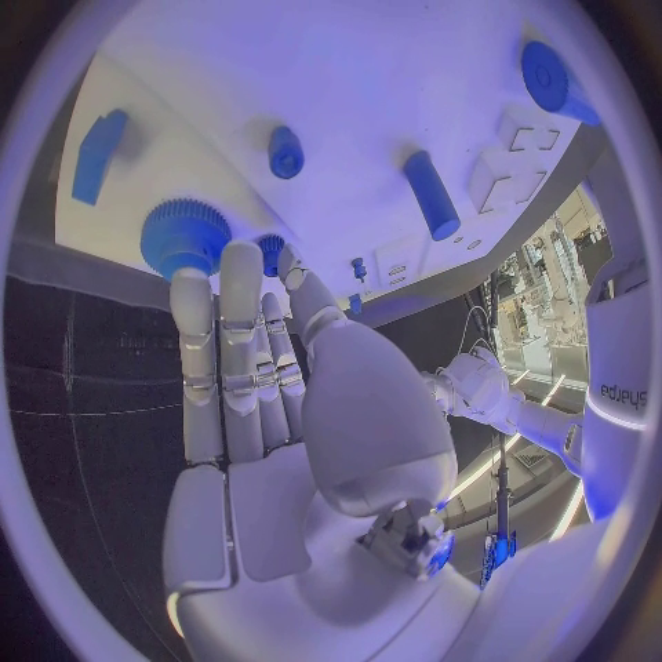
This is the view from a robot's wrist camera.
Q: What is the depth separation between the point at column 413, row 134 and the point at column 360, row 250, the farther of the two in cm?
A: 12.0
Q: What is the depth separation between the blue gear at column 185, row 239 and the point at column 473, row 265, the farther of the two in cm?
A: 23.0
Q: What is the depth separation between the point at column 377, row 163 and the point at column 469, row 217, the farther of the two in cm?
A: 6.6
